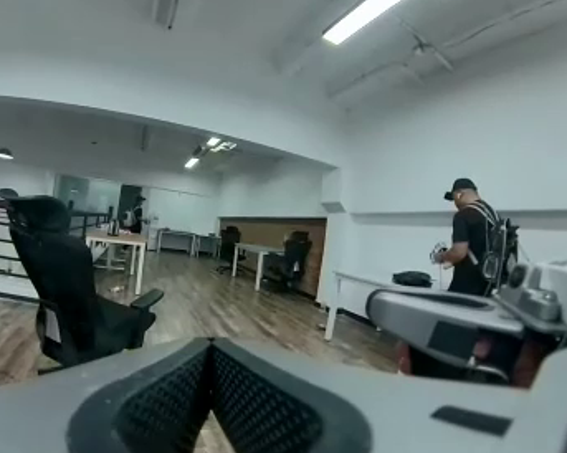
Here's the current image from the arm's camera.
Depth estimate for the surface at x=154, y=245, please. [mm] 4931 millimetres.
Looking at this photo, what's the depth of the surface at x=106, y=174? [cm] 409 centimetres.
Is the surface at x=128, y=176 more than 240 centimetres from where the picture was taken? Yes.
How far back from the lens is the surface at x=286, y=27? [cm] 261 centimetres.
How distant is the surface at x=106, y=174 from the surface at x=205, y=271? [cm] 303 centimetres.
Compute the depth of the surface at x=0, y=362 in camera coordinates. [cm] 78 centimetres.
